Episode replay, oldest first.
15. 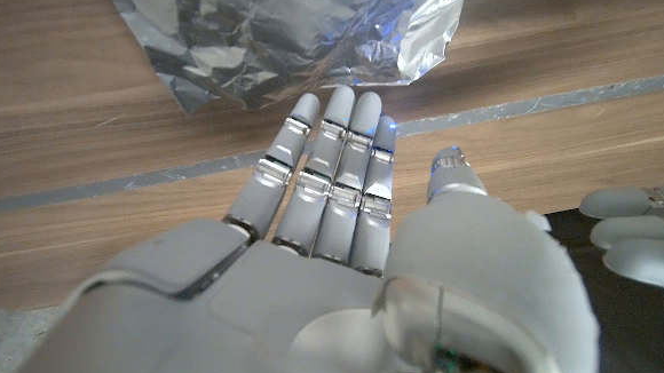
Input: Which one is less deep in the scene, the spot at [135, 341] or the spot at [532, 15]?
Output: The spot at [135, 341]
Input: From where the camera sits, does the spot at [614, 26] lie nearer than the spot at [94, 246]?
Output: Yes
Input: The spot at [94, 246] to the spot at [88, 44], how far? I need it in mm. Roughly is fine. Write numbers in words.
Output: Two hundred eighty-nine millimetres
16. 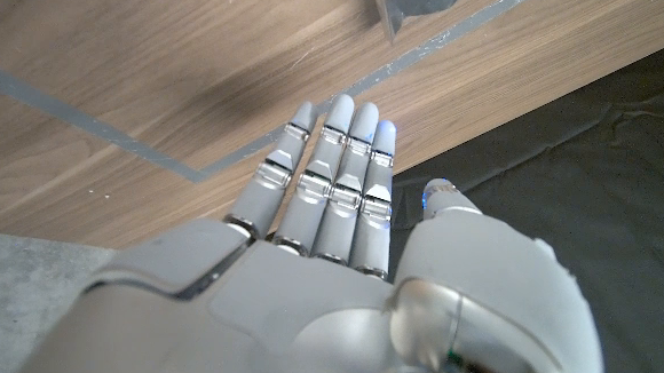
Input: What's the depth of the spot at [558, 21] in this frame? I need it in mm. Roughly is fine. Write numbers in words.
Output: Three hundred five millimetres
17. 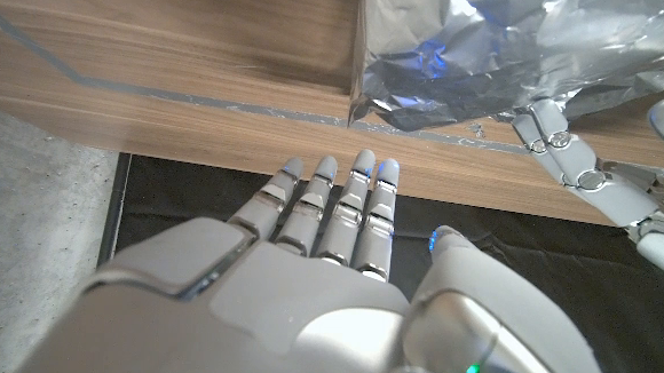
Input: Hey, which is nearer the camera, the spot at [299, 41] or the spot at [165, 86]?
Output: The spot at [299, 41]
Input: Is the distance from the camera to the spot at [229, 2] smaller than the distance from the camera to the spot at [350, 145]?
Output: Yes
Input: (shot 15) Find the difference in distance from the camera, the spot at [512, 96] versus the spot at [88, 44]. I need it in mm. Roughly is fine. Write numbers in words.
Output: Seventy-two millimetres
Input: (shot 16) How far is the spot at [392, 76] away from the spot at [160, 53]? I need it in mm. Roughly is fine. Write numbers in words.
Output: Two hundred twenty-four millimetres
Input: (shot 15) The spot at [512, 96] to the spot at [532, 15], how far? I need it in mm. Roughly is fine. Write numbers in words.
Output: Seventy-four millimetres
